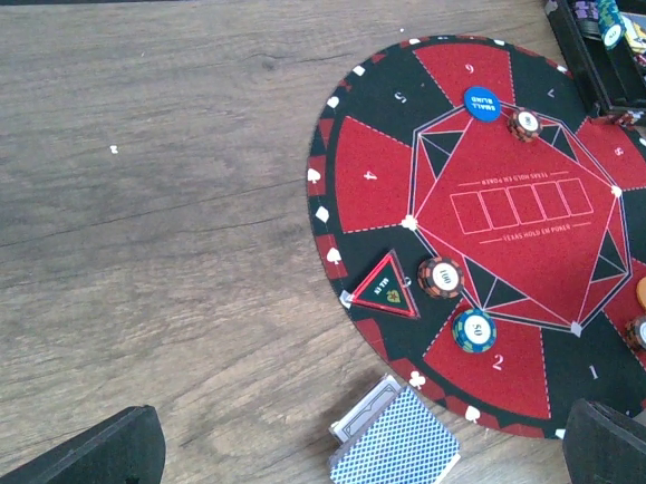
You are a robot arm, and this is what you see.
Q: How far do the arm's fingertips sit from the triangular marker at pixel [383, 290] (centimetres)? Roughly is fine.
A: The fingertips are 31 cm from the triangular marker at pixel [383, 290].
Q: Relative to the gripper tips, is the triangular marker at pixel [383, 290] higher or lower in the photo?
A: The triangular marker at pixel [383, 290] is higher in the photo.
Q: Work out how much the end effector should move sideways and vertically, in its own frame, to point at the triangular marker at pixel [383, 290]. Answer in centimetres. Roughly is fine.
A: The alignment correction needed for the triangular marker at pixel [383, 290] in the tool frame is 2 cm to the right and 11 cm down.
